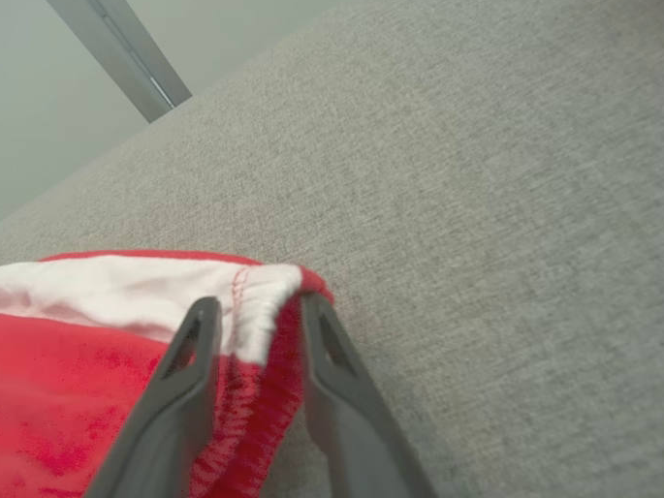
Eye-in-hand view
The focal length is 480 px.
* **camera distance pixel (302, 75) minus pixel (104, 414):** 0.126 meters
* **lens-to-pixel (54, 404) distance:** 0.134 meters
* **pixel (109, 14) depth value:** 0.544 meters
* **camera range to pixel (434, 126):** 0.176 meters
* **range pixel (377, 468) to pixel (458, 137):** 0.128 meters
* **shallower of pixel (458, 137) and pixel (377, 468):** pixel (377, 468)
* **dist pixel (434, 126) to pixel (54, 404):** 0.157 meters
